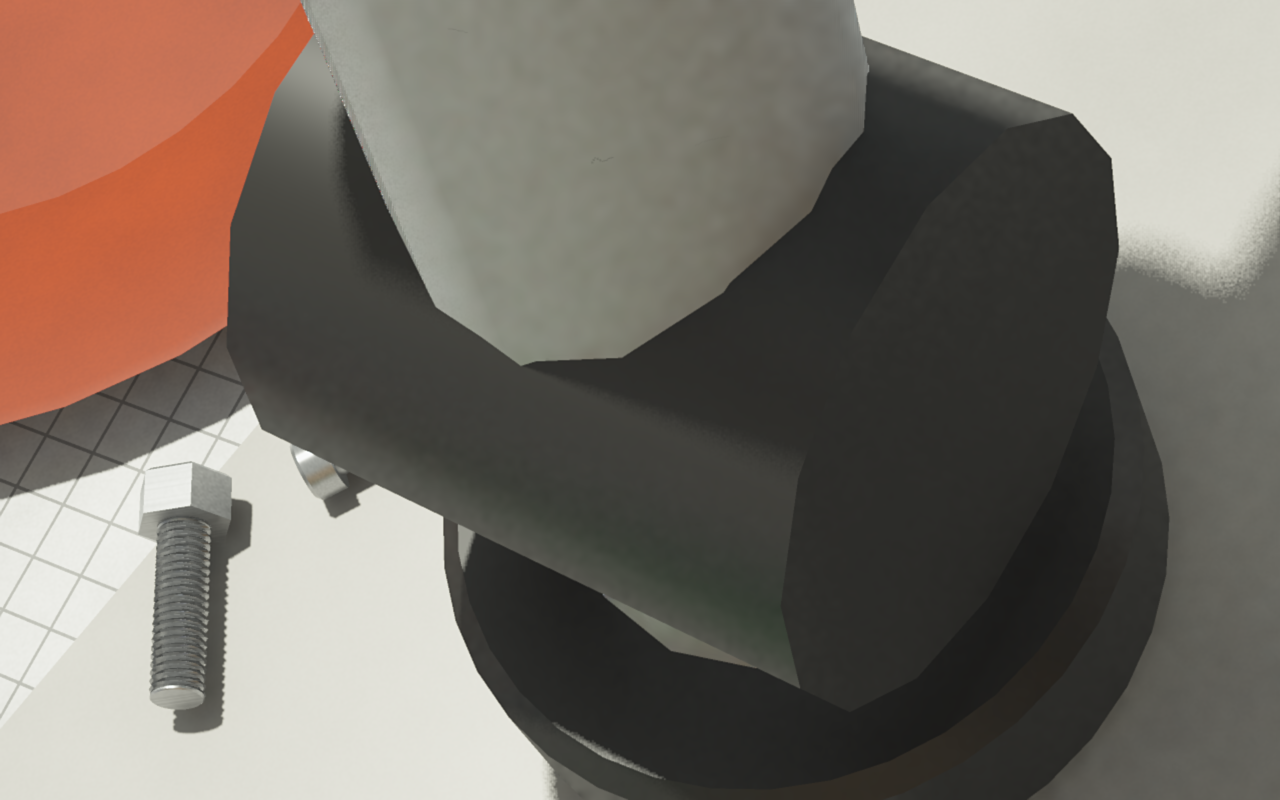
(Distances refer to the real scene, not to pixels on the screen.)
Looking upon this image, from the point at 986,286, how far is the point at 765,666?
0.197 feet

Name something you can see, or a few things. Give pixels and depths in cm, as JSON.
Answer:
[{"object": "bolt", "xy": [181, 595], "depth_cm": 58.6}]

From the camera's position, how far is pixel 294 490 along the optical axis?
0.603 m

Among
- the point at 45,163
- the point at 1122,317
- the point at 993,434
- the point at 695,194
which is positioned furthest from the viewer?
the point at 45,163

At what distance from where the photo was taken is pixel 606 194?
0.414 meters

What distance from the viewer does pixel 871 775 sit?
1.670ft

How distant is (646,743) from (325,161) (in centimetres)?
11.4

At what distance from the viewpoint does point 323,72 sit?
1.535ft

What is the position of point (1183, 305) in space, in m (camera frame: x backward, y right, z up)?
(-0.569, 0.093, 0.016)

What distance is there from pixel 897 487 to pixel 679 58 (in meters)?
0.083

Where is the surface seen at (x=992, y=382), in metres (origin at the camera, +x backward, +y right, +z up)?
(-0.469, 0.050, 0.002)

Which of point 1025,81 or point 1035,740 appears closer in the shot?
point 1035,740

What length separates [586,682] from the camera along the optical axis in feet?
1.736

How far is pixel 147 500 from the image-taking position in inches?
23.33

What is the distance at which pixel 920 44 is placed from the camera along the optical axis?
0.608m

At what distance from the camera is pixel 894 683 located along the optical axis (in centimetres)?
48.1

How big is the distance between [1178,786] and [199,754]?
172 mm
